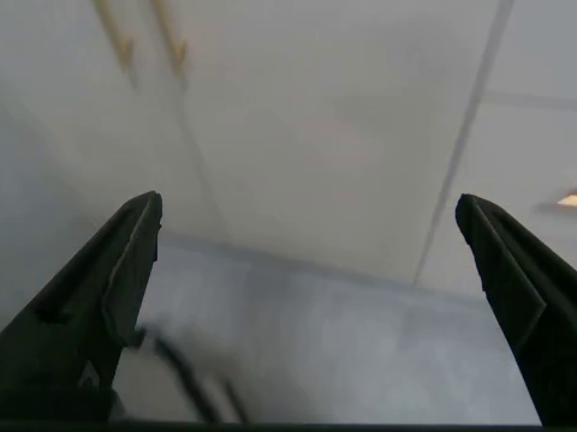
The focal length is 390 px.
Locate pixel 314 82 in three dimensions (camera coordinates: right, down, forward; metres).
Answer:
(0.030, -0.154, 0.454)

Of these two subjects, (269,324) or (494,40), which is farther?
(269,324)

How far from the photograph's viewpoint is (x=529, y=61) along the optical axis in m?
0.373

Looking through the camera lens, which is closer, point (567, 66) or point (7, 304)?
point (567, 66)

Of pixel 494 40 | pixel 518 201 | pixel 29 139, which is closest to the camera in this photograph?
pixel 494 40

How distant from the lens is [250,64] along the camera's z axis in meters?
0.458

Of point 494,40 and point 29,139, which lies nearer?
point 494,40

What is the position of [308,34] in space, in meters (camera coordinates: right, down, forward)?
(0.021, -0.190, 0.410)

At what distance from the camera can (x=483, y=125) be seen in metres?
0.438

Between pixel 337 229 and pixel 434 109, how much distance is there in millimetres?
282

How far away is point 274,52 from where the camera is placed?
437 millimetres

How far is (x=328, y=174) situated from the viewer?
567mm

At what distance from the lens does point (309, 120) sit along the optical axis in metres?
0.499

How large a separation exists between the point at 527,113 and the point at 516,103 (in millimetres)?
17

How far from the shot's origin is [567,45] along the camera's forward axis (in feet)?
1.158

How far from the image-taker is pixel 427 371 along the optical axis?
30.25 inches

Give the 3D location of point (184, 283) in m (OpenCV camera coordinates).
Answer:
(-0.248, 0.163, 0.945)

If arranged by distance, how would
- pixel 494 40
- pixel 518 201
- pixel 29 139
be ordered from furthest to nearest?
pixel 29 139 > pixel 518 201 > pixel 494 40

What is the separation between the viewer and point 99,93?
0.565 m

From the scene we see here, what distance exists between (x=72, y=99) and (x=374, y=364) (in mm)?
717

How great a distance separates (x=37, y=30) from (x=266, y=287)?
641 millimetres

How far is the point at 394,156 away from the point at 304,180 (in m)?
0.142

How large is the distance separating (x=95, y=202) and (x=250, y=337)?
456 millimetres
